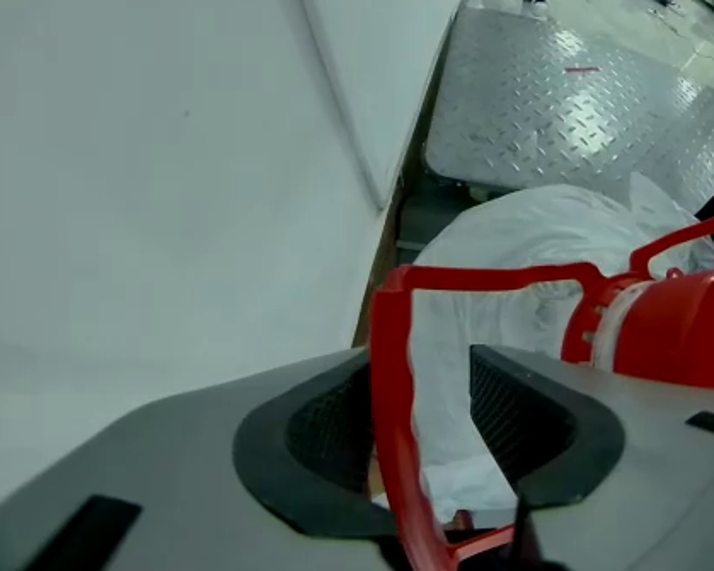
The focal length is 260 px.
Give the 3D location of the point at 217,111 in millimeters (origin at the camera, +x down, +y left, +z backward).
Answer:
(-91, 84, -121)

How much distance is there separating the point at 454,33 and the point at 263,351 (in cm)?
78.3

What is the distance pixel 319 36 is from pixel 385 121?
19.5 centimetres

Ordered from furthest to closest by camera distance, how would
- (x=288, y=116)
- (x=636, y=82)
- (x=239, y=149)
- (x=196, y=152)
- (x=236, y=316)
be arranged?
(x=636, y=82), (x=236, y=316), (x=288, y=116), (x=239, y=149), (x=196, y=152)

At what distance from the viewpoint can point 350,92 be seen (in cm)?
21.0

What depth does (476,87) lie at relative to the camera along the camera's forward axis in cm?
38.5

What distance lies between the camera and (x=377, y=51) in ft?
0.732

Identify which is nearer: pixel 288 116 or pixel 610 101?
pixel 288 116

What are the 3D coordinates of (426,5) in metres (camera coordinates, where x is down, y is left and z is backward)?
(-0.516, -0.099, -0.291)

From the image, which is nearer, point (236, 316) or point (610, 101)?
point (236, 316)

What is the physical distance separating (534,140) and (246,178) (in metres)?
0.477

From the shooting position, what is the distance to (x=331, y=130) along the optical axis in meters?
0.224

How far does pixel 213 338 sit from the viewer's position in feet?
0.595

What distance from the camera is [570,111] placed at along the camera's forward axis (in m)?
0.327

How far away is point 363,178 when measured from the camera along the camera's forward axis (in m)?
0.329

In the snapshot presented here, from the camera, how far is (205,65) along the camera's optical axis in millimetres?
99

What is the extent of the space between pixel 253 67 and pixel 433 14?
20.68 inches
